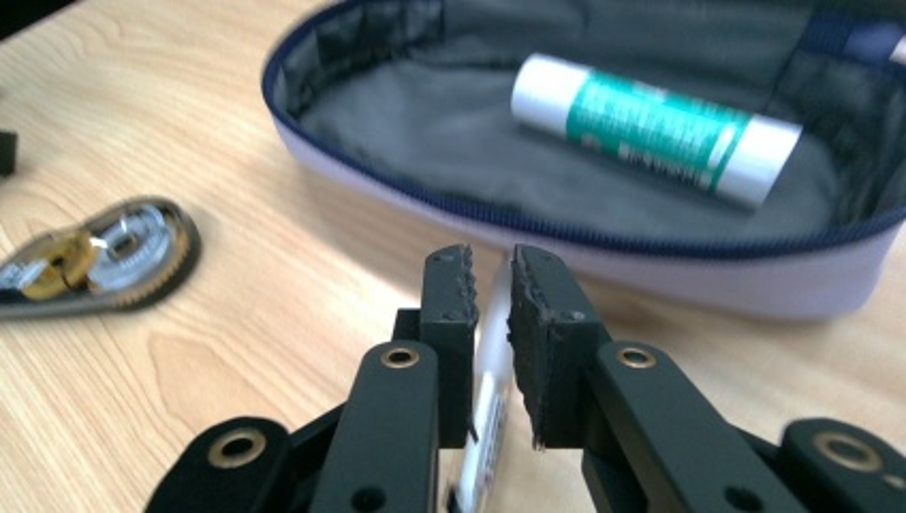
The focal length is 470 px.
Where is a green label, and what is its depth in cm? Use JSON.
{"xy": [652, 129], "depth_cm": 15.6}
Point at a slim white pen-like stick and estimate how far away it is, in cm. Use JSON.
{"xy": [490, 362], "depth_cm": 13.8}
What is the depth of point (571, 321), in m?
0.074
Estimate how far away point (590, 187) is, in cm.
17.0
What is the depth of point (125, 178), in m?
0.226
